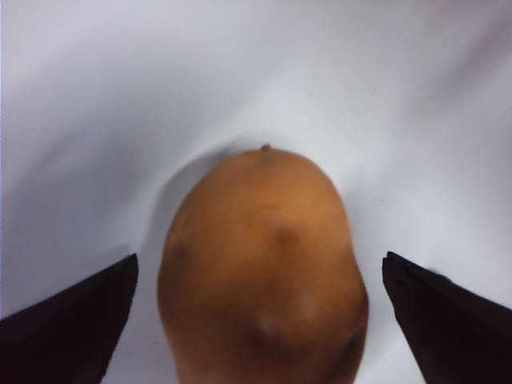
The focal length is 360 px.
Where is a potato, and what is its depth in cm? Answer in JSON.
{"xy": [264, 272], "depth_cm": 10.0}
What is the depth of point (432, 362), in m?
0.078
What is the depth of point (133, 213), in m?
0.159
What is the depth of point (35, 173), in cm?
15.7
